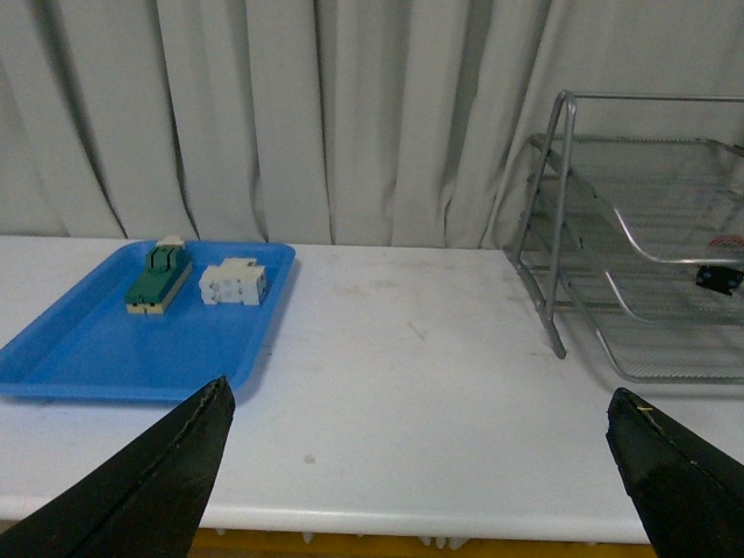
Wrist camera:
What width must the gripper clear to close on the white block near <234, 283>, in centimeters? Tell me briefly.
A gripper closing on the white block near <234, 283> needs an opening of about 8.3 cm.
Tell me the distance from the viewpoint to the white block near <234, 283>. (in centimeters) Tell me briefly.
The camera sees the white block near <234, 283> at a depth of 60.0 cm.
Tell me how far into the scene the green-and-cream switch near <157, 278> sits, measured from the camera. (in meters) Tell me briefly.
In camera coordinates, the green-and-cream switch near <157, 278> has a depth of 0.609 m.
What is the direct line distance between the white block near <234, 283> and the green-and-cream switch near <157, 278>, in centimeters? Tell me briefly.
Straight-line distance, the white block near <234, 283> to the green-and-cream switch near <157, 278>: 10.5 cm.
